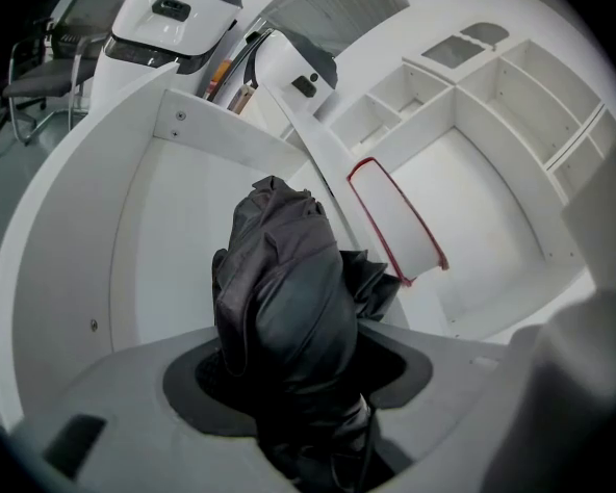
Question: What is the depth value of the spot at (440, 193)? Measure in cm.
Answer: 54.4 cm

Question: What's the depth of the spot at (292, 155) in this frame? Measure in cm.
Answer: 30.2 cm

Question: Depth check: which is nearer the camera, the spot at (198, 133) or the spot at (181, 222)?
Answer: the spot at (181, 222)

Question: How far apart, point to point, are the spot at (198, 133) and the spot at (182, 243)? Measure in cm.
Answer: 18.8 cm

